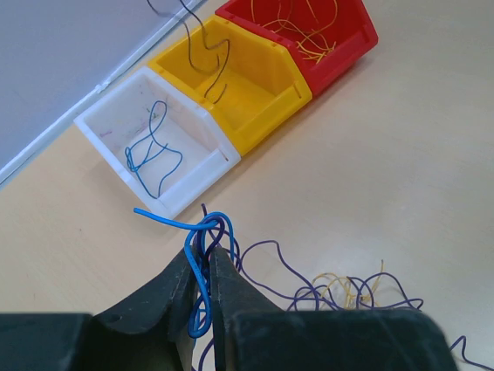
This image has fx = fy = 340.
depth from camera for the yellow bin near (262, 86)
Round it. Don't use digits.
forty-seven centimetres

Is the breadth of the white bin near (114, 122) smaller than 20 centimetres? Answer yes or no.
yes

